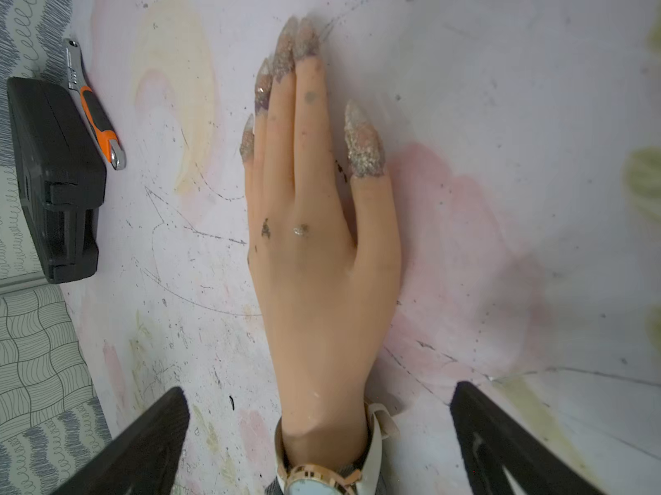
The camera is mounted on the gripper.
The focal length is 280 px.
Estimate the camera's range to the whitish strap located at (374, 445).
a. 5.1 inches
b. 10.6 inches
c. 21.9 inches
a
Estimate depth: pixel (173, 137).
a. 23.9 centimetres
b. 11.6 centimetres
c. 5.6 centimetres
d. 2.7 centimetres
a
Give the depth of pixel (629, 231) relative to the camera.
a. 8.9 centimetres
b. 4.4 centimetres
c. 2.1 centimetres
a
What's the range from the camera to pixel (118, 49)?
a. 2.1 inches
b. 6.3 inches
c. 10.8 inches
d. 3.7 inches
c
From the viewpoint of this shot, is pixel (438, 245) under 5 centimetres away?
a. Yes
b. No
b
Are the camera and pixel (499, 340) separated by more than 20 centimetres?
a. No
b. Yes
a
